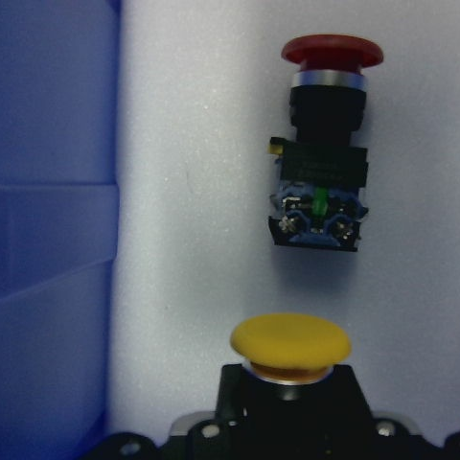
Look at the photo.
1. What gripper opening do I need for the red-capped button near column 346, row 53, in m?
0.011 m or so.
